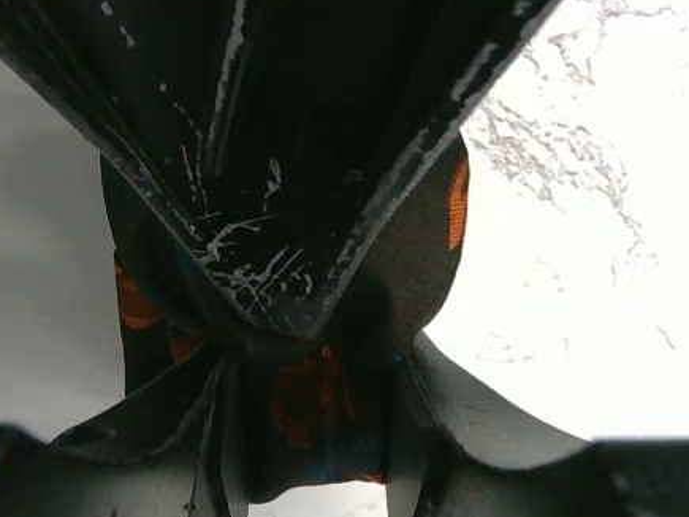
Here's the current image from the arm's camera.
[request] Tell me if the spot at (588, 34) is farther away than the spot at (376, 18).
[reply] Yes
[request] Need to know if the spot at (293, 80) is further from the camera than the spot at (412, 363).
[reply] No
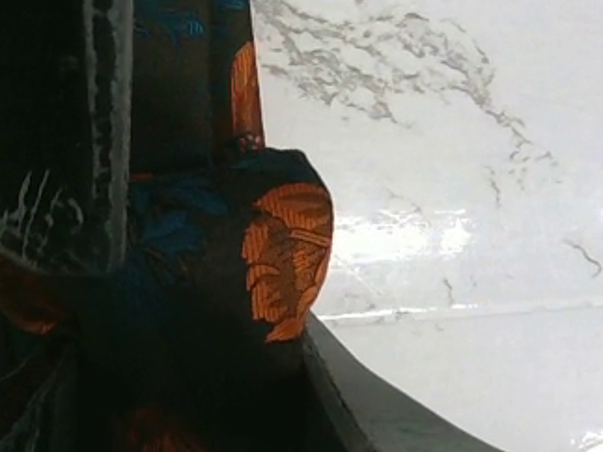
[request] Tell me if the spot at (600, 309) is farther away than the spot at (99, 150).
[reply] Yes
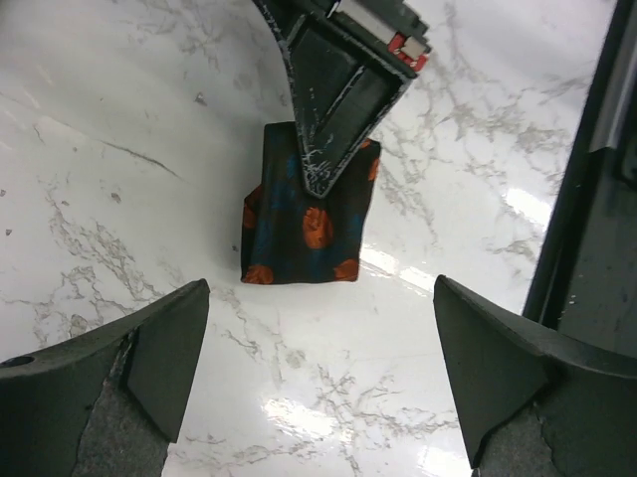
[request] Tell me if the spot at (546, 308) is farther away than the spot at (292, 163).
[reply] Yes
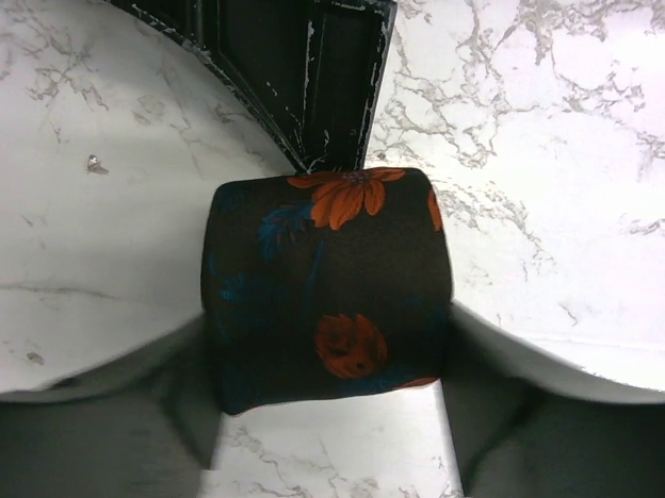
[request] Tell me if the spot at (266, 432) is farther away than the spot at (285, 392).
[reply] Yes
